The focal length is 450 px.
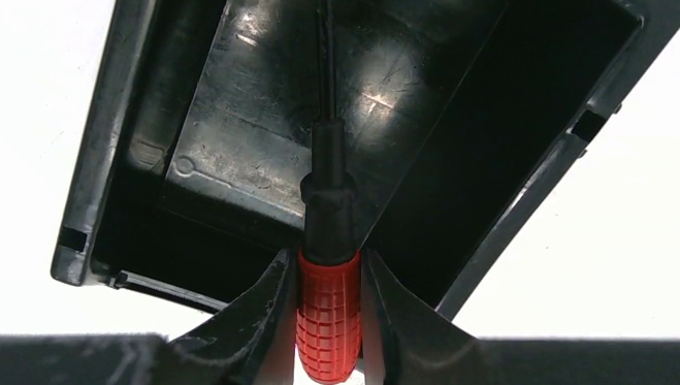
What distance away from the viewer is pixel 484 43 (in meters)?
0.178

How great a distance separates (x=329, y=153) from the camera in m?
0.118

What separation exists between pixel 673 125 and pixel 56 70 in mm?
265

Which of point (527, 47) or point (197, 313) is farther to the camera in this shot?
point (197, 313)

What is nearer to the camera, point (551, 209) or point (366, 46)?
point (366, 46)

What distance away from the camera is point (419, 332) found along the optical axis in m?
0.079

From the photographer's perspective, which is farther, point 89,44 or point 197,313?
point 197,313

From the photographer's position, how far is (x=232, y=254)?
0.658 ft

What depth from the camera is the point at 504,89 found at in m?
0.152

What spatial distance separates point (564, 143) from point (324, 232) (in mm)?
68

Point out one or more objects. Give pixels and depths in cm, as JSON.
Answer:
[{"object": "screwdriver", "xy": [329, 315], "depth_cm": 13.1}]

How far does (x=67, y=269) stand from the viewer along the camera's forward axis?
0.408 ft

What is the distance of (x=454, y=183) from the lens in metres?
0.160

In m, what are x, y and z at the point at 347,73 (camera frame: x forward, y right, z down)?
(0.181, 0.003, -0.048)

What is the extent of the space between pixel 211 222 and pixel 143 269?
0.040m

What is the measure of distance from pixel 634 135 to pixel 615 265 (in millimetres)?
73

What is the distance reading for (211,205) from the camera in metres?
0.202

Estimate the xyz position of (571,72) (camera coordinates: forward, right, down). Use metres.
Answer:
(0.121, 0.062, -0.032)
